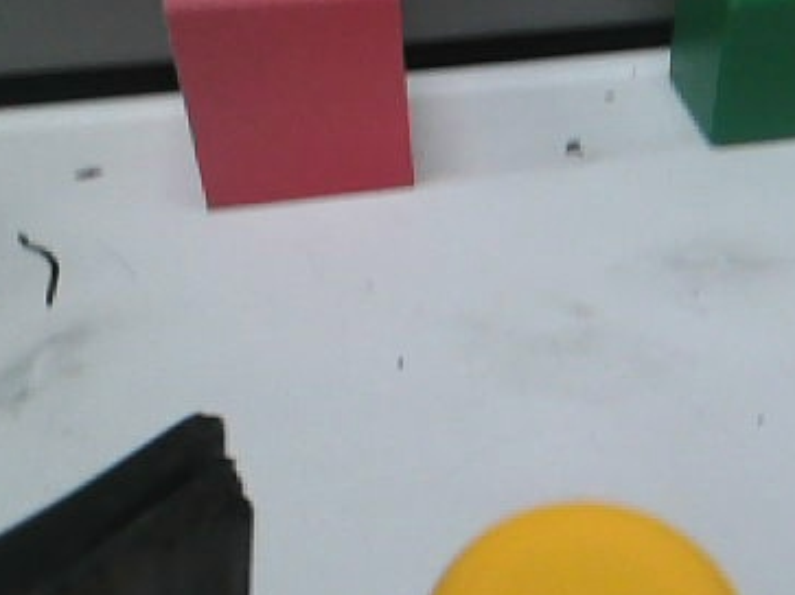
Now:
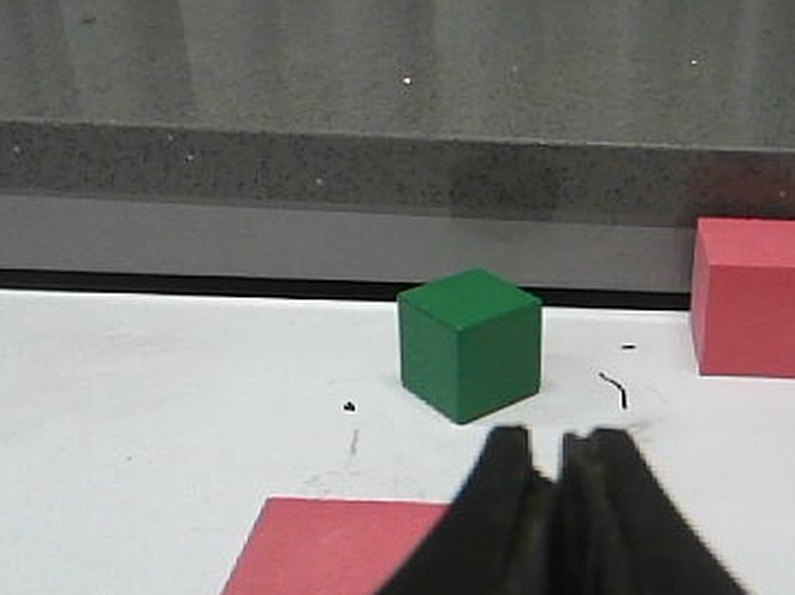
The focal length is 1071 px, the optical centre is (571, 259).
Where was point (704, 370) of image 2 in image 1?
[212, 201]
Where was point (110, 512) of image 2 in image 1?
out of view
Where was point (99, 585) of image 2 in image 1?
out of view
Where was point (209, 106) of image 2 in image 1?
out of view
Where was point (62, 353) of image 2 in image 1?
out of view
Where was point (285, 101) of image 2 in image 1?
out of view
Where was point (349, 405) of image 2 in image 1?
out of view
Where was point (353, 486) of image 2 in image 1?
out of view
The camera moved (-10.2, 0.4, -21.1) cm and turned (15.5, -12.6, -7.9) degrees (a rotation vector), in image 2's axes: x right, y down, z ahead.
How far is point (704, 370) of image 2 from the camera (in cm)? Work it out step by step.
Match in image 1: (212, 201)
Lens distortion: small
Corrected for the turn = (212, 201) rotated by (-15.5, 12.6, 7.9) degrees = (448, 459)
Disparity in x = 448 − 704 = -256 px
Pixels from centre = 448 − 571 = -123 px
Depth = (focal length × move right − pixels from centre × move ahead) / disparity = (1071 × (-10.2) − (-123) × (-21.1)) / (-256) = (-10924.2 − 2595.3) / (-256) = -13519.5 / (-256) = 52.8 cm
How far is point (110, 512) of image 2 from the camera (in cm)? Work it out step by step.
Match in image 1: out of view, so can't triangulate
Depth by eye ≈ 41.7 cm
